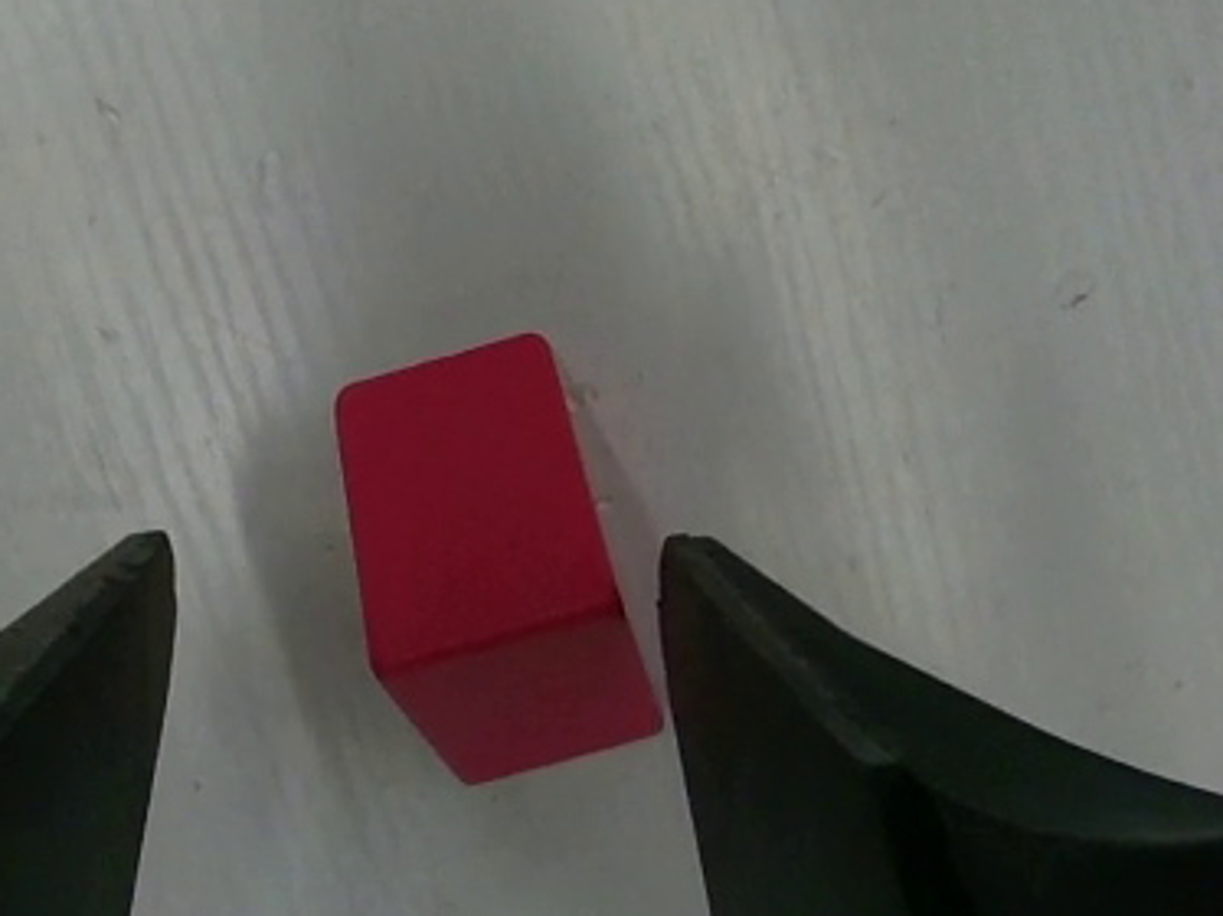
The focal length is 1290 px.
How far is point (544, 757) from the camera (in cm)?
17.1
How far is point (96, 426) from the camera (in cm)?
17.4
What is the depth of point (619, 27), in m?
0.162
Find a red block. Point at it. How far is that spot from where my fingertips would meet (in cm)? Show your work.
Where the fingertips would meet: pixel (429, 532), depth ≈ 14.9 cm
Red block: pixel (498, 636), depth ≈ 13.9 cm
Forward = object depth − fingertip depth = 13.9 − 14.9 = -1.0 cm
Right of the fingertips ≈ 0.8 cm
Down from the fingertips ≈ 1.0 cm
Straight-line distance = √(forward² + right² + down²) = √((-1.0)² + 0.8² + 1.0²) = 1.6 cm
